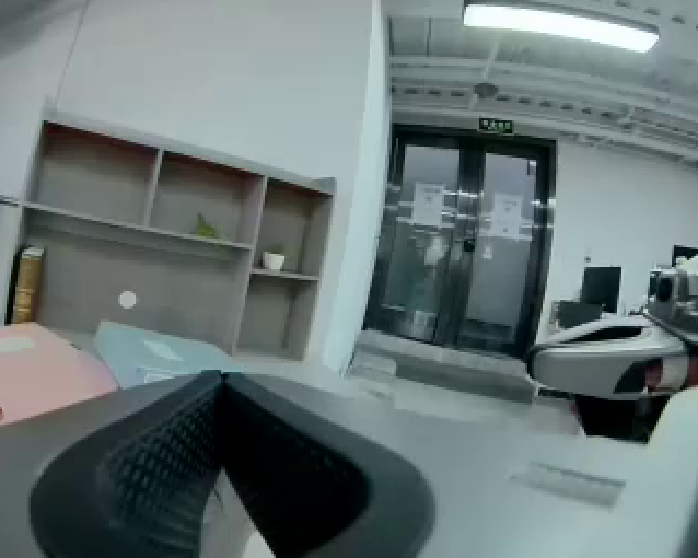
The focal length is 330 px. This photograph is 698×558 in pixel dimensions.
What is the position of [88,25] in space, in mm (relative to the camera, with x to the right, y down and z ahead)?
(-1543, -1644, 1260)

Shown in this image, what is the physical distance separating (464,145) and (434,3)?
219.3 cm

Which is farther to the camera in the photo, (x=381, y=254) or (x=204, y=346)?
(x=381, y=254)

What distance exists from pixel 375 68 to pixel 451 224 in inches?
110.24

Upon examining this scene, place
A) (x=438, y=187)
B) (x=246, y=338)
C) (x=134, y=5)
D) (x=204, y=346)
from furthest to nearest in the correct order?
(x=438, y=187)
(x=134, y=5)
(x=246, y=338)
(x=204, y=346)

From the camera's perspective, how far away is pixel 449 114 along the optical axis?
330.5 centimetres

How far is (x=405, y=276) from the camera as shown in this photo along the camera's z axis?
3.97 m

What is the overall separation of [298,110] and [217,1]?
32.13 inches

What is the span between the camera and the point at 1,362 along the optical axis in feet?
1.11

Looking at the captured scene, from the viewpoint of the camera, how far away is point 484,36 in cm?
217.9

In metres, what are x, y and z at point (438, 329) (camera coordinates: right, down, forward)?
(1.014, 0.568, 3.970)

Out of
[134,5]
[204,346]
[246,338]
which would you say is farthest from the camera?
[134,5]

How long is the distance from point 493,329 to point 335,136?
342.0 centimetres

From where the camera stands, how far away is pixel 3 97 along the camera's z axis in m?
1.35

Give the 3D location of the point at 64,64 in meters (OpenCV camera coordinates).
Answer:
(-1.726, -1.380, 1.282)

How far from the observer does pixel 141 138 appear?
628 millimetres

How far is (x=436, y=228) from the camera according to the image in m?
3.93

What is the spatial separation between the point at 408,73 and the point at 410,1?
2.873 ft

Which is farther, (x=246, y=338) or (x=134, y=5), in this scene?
(x=134, y=5)

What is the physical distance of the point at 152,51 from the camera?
1.22 meters

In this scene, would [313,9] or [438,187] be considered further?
[438,187]

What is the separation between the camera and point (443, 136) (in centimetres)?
386.1

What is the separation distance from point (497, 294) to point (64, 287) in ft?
13.27
